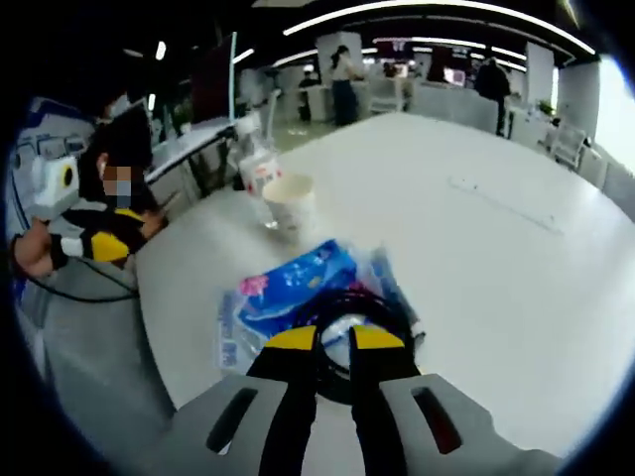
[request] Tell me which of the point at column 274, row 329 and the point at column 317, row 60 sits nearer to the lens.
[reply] The point at column 274, row 329 is closer to the camera.
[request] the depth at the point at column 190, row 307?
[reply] Roughly 0.23 meters.
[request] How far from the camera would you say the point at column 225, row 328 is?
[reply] Looks like 0.19 meters.
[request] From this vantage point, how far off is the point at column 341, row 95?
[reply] 2.88 meters.
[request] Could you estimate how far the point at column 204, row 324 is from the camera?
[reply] Around 0.21 meters.
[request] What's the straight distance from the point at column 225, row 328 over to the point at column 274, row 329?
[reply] About 0.06 meters apart.
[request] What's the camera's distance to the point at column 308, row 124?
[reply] Around 3.74 meters.
